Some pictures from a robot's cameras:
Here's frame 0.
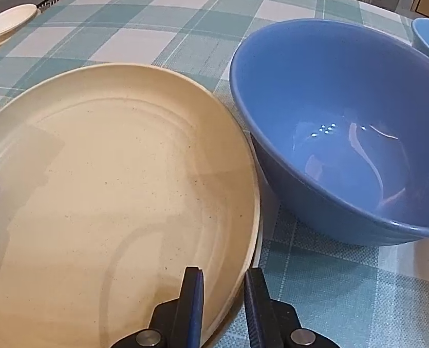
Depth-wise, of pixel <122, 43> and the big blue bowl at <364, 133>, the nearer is the big blue bowl at <364, 133>.
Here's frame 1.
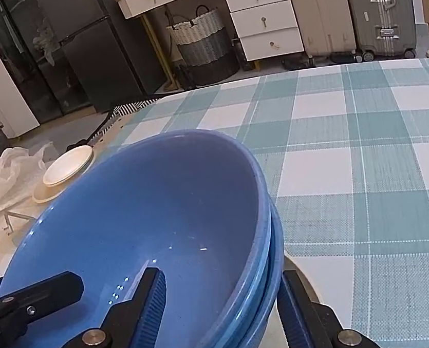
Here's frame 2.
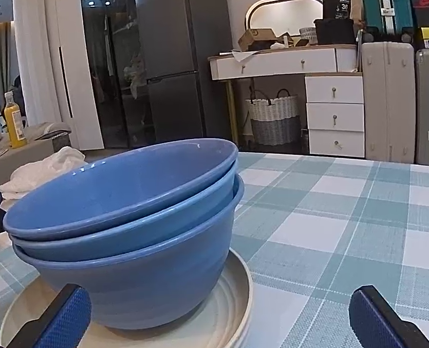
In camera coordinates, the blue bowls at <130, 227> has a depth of 15 centimeters.
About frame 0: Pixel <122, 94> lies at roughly 19 centimeters from the camera.
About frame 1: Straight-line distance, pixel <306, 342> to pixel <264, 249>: 4 centimeters.
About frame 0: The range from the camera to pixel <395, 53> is 21 centimeters.
